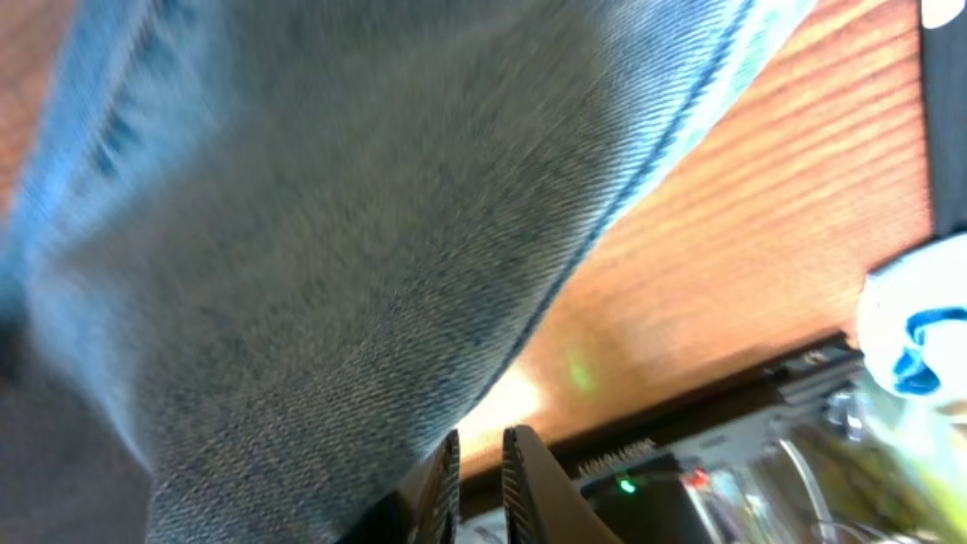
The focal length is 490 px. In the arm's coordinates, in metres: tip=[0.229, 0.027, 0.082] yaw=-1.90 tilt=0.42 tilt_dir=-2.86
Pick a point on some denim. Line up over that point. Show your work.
Denim: at (283, 141)
Where the gripper would land: (411, 191)
Offset right in the picture ≈ -0.033 m
Offset up in the picture ≈ 0.023 m
Picture right, in the arm's axes = (cos(yaw), sin(yaw)) = (cos(-1.90), sin(-1.90)) = (-0.323, -0.946)
Picture up, in the arm's axes = (-sin(yaw), cos(yaw)) = (0.946, -0.323)
Move = offset right × picture right + offset up × picture up = -0.033 × (-0.323, -0.946) + 0.023 × (0.946, -0.323) = (0.032, 0.024) m
Target = tip + move = (0.229, 0.027) + (0.032, 0.024) = (0.261, 0.051) m
Distance to move = √(0.032² + 0.024²) = 0.040 m
Already lined up (within 0.02 m)? 0.040 ≥ 0.02, so no
